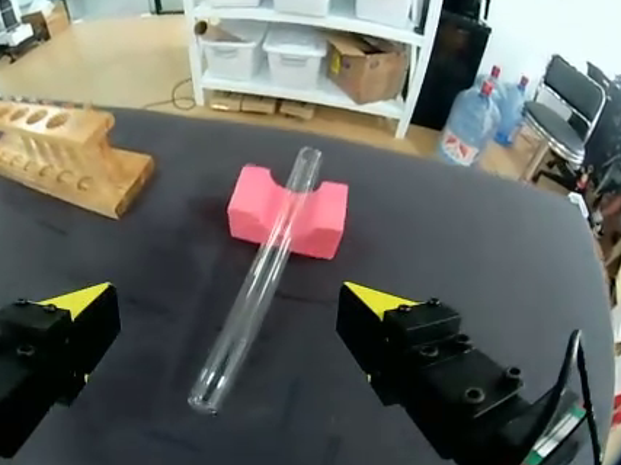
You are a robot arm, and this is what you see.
**Question:** Give me the direct distance from the spot at (304, 355) to the spot at (154, 50).
A) 263 cm
B) 1198 cm
C) 561 cm
**Answer:** A

**Question:** If I'm looking through this camera, how far away is the spot at (313, 364)?
A) 19 cm
B) 32 cm
**Answer:** A

**Question:** How far off is the spot at (239, 70) from the spot at (109, 246)?
A) 72 cm
B) 36 cm
C) 145 cm
**Answer:** C

**Question:** Depth reading at the spot at (239, 70)?
A) 138 cm
B) 469 cm
C) 866 cm
D) 254 cm
**Answer:** A

**Question:** In three-dimensional space, how far apart are the spot at (313, 364) and the spot at (76, 417)?
A) 8 cm
B) 11 cm
C) 23 cm
D) 16 cm
**Answer:** D

**Question:** Depth estimate for the spot at (109, 246), please.
A) 6 cm
B) 11 cm
C) 20 cm
D) 3 cm
**Answer:** C

